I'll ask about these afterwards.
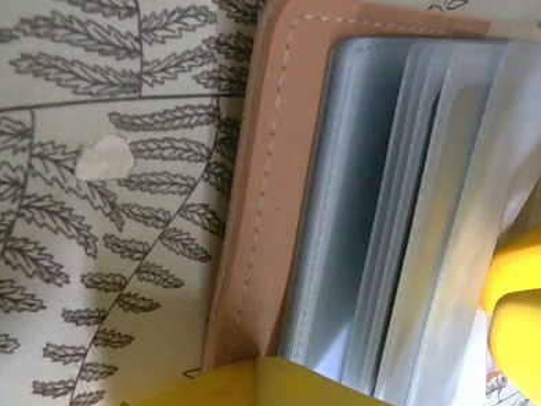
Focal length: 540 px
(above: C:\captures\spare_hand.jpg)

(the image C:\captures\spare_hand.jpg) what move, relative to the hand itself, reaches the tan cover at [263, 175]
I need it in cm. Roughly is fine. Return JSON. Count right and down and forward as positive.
{"right_cm": 0, "down_cm": -4, "forward_cm": 0}
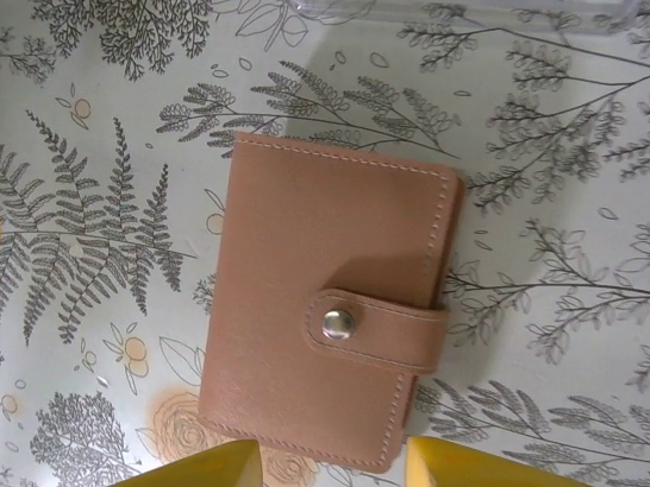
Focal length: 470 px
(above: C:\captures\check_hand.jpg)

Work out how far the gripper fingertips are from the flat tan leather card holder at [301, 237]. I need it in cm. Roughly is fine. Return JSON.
{"answer_cm": 7}
